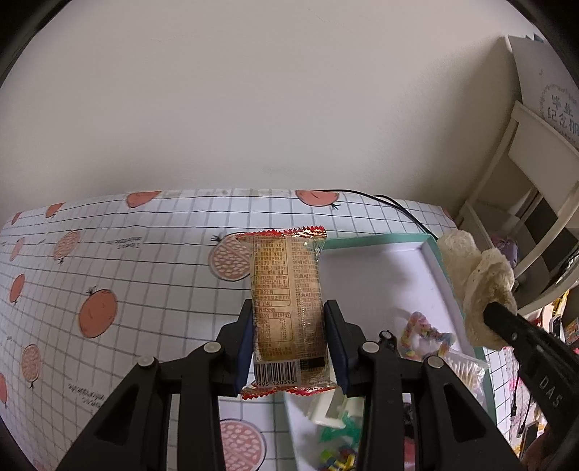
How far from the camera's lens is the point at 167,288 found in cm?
22.3

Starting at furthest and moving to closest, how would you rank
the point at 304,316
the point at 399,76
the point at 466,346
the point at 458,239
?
the point at 399,76 → the point at 466,346 → the point at 458,239 → the point at 304,316

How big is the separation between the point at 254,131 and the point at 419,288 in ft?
1.052

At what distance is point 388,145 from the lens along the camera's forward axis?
12.43 inches

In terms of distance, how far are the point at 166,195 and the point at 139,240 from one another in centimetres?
9.3

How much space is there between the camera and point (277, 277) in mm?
114

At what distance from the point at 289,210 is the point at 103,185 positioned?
0.389 metres

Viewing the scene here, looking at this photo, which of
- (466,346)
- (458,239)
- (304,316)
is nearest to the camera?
(304,316)

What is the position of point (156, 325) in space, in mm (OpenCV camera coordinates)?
(-139, 82, 196)

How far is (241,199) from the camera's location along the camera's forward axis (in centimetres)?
31.4

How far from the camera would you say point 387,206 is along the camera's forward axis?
0.336m

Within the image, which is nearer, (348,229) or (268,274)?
(268,274)

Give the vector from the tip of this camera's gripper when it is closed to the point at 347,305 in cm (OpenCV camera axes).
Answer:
(6.3, 2.6, 9.6)

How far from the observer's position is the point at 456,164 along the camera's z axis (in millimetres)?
324

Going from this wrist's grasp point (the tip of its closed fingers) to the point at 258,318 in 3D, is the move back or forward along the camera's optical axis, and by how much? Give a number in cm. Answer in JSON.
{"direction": "back", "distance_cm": 2.6}

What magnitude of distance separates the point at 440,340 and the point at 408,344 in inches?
1.65

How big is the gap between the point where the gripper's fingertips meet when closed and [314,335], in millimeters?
30

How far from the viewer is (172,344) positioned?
0.612 ft

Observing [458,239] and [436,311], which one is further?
[436,311]

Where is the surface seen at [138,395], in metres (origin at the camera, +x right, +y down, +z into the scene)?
(-0.049, 0.049, 0.049)

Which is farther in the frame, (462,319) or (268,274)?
(462,319)

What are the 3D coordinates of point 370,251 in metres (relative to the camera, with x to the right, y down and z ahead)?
(0.104, 0.004, 0.267)

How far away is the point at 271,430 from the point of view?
14.8 cm

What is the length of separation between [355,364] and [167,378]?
71 mm

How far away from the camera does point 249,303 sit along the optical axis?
0.356ft

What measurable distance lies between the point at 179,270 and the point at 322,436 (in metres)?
0.232

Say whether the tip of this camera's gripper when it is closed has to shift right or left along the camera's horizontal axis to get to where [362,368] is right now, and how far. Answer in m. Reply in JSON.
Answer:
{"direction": "right", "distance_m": 0.028}
